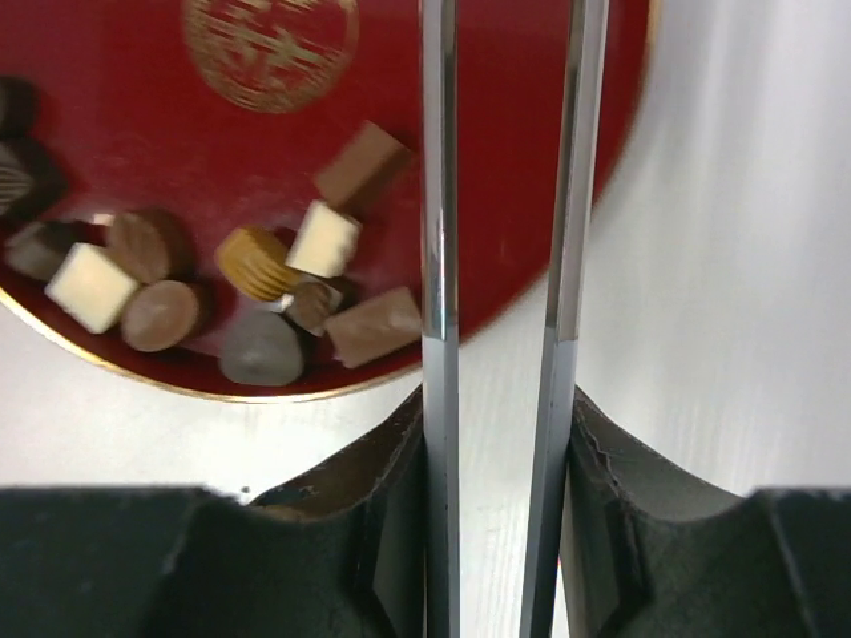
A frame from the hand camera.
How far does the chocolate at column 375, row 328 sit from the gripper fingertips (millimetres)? 89 mm
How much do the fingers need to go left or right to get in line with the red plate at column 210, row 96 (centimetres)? left by 11.8 cm
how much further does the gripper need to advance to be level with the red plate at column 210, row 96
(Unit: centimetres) 13.7 cm
